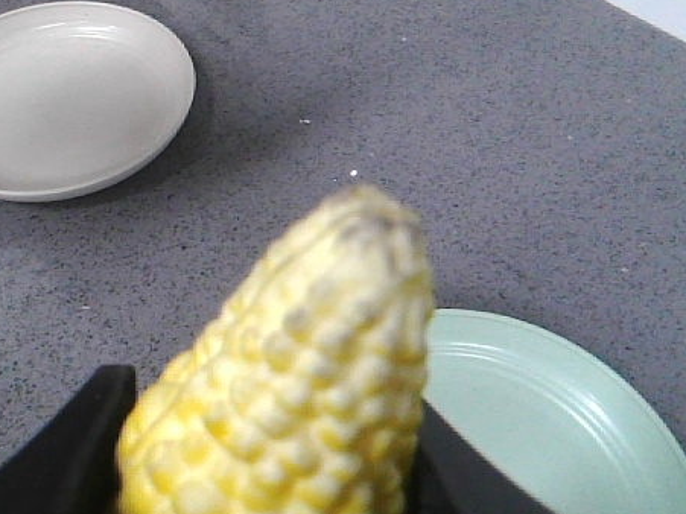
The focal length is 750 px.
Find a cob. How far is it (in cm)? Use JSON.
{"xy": [266, 450], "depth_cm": 7.7}
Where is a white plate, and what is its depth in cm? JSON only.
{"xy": [49, 101], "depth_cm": 54.2}
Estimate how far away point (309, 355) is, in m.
0.08
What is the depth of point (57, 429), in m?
0.09
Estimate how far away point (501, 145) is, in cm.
50.9
